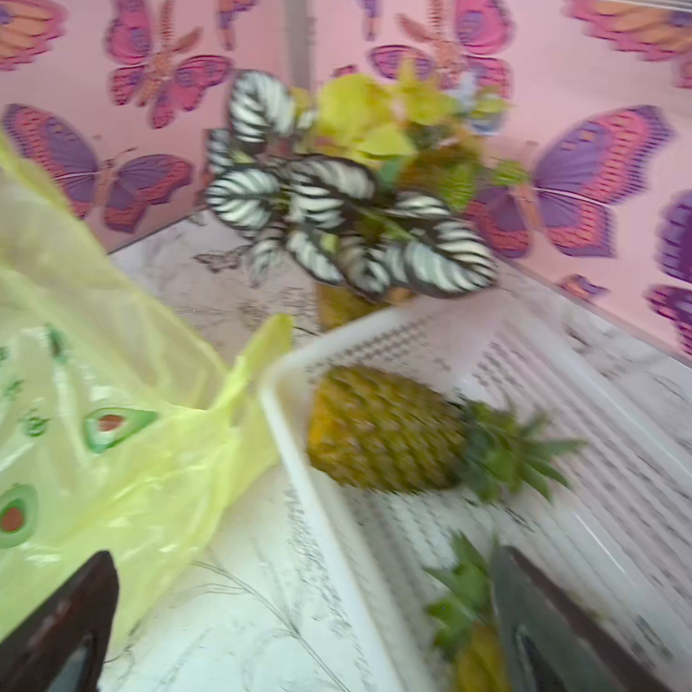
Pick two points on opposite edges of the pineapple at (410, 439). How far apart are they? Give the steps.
Physical size ~ 22.3 cm
Endpoints: (312, 413), (566, 481)
Size in pixels = sqrt((566 - 312)**2 + (481 - 413)**2) = 263 px
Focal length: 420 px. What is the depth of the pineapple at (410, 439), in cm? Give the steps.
Distance from the camera = focal length * physical size / size in pixels = 420 * 22.3 / 263 = 35.6 cm
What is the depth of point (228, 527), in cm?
39.7
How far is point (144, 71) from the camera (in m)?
0.646
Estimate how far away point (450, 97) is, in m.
0.385
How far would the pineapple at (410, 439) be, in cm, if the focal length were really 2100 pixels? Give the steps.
Distance from the camera = focal length * physical size / size in pixels = 2100 * 22.3 / 263 = 178.1 cm
